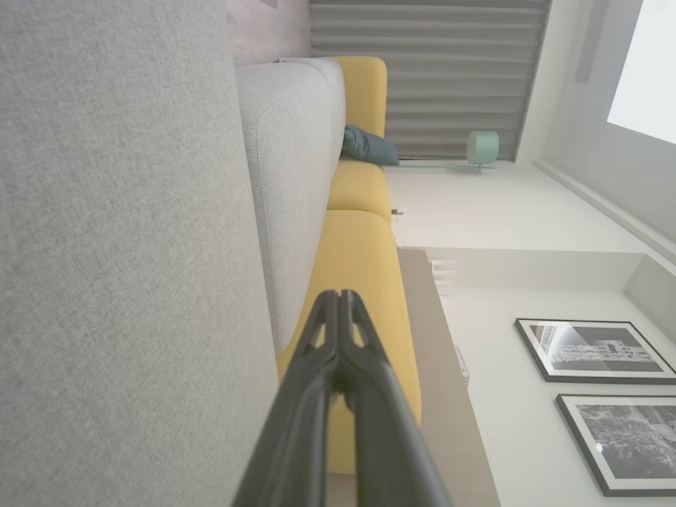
* **point [225, 417] range from camera (m):** 0.308
* **point [15, 279] depth estimate (m):** 0.126
* **point [613, 376] farther than point [28, 173] by (m):** 1.376
* **depth reading for point [534, 272] (m):** 2.087
